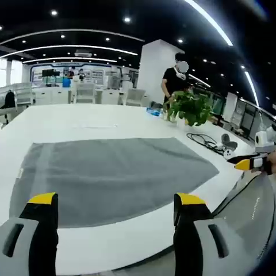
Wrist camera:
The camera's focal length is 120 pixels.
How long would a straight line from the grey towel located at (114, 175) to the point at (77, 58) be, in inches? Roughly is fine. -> 265in.
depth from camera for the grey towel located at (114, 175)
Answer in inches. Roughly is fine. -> 13in.
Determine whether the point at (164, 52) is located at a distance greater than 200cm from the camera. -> Yes.
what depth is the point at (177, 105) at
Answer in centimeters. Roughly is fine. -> 84cm.
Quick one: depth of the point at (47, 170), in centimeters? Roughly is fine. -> 26cm.
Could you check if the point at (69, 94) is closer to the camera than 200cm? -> No.
